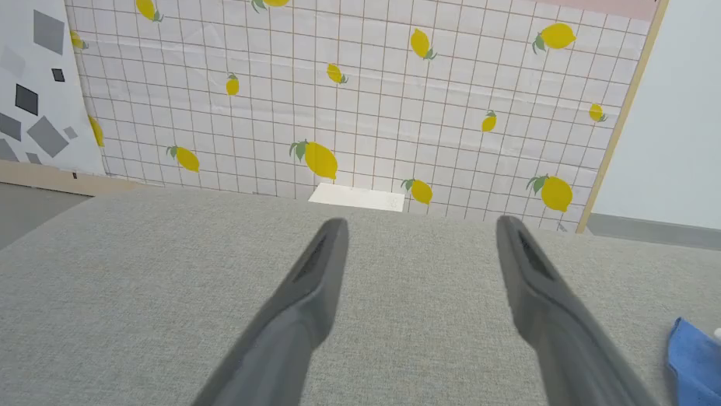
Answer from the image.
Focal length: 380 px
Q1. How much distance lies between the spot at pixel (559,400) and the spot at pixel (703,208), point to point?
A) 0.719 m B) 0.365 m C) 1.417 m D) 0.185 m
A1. C) 1.417 m

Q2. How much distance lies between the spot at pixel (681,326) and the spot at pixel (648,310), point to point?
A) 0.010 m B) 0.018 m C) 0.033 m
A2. C) 0.033 m

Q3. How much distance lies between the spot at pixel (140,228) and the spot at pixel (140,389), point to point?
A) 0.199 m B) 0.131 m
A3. A) 0.199 m

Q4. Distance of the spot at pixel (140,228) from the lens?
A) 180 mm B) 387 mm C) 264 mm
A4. B) 387 mm

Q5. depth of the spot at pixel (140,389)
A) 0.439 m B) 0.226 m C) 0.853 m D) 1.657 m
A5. B) 0.226 m

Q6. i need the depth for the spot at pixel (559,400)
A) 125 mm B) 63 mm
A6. B) 63 mm

